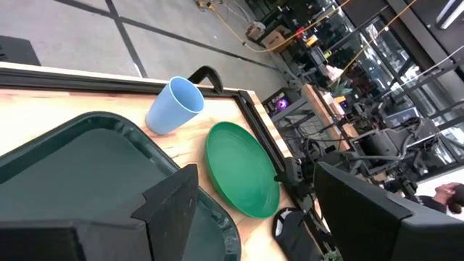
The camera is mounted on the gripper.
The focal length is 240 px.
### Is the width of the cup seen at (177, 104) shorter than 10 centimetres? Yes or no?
yes

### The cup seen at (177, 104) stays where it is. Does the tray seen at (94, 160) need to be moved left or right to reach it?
right

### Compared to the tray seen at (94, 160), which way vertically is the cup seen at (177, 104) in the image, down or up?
up

